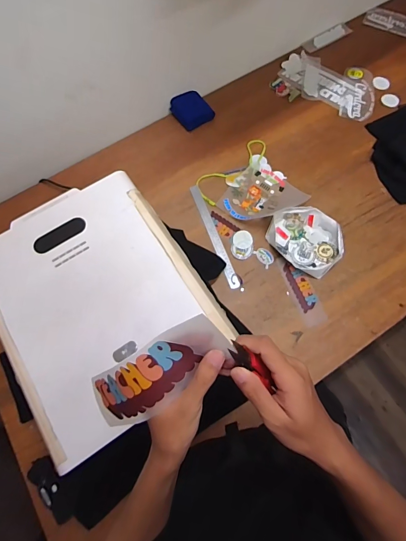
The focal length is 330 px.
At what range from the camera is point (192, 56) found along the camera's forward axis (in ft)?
3.23

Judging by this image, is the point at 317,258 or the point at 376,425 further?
the point at 376,425

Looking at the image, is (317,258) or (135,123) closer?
(317,258)

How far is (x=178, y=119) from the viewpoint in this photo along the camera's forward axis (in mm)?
1036

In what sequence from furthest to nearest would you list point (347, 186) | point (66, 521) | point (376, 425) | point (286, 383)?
point (376, 425), point (347, 186), point (66, 521), point (286, 383)

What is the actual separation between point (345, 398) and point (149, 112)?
145.6 cm

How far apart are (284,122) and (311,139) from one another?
0.11 m

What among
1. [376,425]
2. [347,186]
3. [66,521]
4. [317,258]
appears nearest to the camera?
[66,521]

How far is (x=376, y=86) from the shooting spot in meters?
1.08

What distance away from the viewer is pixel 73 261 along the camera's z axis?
70.3 centimetres

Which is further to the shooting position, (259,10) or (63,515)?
(259,10)

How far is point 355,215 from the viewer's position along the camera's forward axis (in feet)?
3.01

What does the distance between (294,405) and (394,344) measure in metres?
1.51

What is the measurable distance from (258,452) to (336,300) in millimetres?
455

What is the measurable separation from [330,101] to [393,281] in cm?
63.2

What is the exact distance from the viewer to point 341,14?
3.866ft

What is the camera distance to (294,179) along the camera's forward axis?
970 millimetres

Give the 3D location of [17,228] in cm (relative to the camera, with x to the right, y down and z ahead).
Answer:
(-42.5, -9.7, 73.5)

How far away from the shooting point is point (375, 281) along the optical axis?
2.795ft

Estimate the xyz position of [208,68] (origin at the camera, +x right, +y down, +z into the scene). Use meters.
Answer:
(0.016, -0.663, 1.034)

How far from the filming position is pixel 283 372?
309mm

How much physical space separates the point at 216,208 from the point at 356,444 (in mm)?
1267

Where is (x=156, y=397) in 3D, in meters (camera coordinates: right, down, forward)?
(-0.045, 0.121, 0.318)
